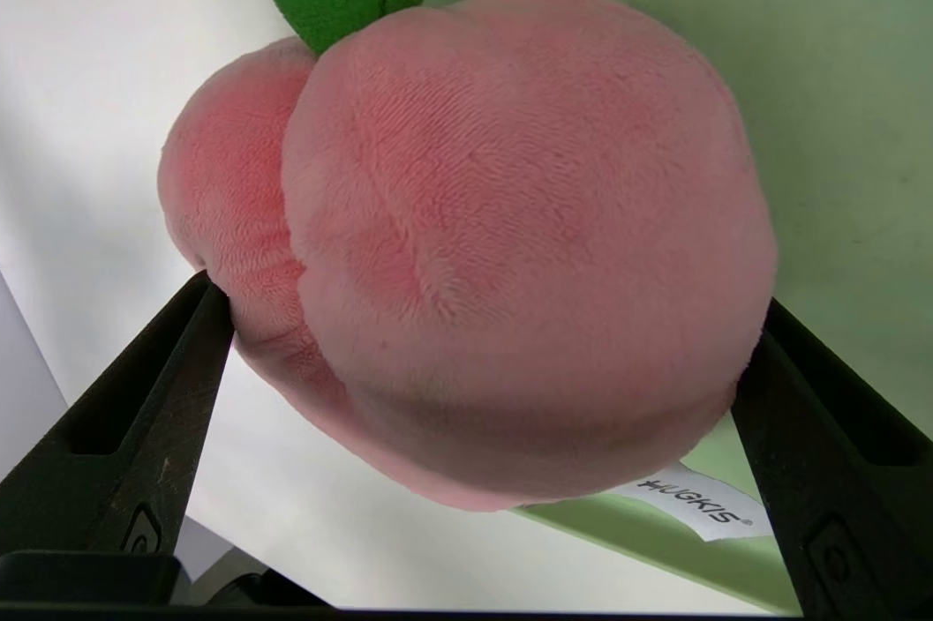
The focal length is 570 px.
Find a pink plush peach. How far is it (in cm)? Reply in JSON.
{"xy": [467, 209], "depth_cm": 6.8}
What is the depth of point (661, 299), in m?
0.07
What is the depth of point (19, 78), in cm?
30.4
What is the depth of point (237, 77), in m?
0.09
